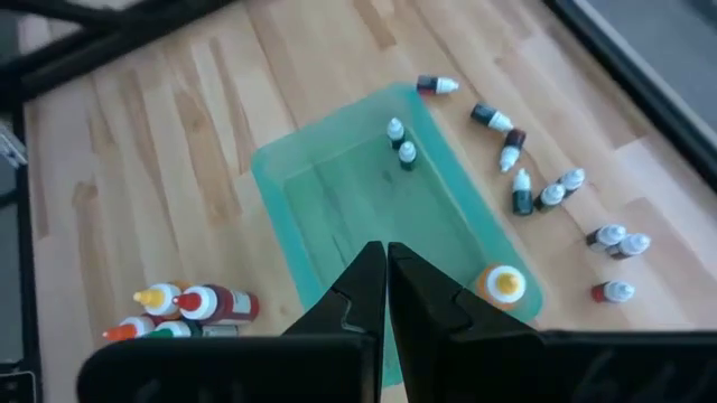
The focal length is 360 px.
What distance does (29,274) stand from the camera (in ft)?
1.486

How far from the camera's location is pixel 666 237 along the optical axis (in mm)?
347

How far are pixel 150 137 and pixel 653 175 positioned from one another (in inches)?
23.60

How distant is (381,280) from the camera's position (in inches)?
3.12

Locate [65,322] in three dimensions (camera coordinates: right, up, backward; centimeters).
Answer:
(-34.0, -14.5, -42.3)

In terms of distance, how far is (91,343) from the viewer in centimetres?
40.9

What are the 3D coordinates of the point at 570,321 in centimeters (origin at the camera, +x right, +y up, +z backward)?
(20.0, -11.4, -33.8)

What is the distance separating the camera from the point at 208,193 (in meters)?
0.450

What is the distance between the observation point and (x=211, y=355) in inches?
1.35

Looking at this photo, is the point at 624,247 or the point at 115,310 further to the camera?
the point at 115,310

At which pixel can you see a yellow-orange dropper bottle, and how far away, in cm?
[503,284], 26.4 cm

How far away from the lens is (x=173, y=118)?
499 mm

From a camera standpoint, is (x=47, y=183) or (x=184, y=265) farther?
(x=47, y=183)

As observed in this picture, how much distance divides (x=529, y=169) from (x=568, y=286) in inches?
4.90

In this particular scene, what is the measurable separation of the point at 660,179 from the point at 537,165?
11.7 centimetres

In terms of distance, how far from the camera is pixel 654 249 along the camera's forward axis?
34.5 centimetres

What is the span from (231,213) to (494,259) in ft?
0.983

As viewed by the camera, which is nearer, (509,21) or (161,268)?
(161,268)
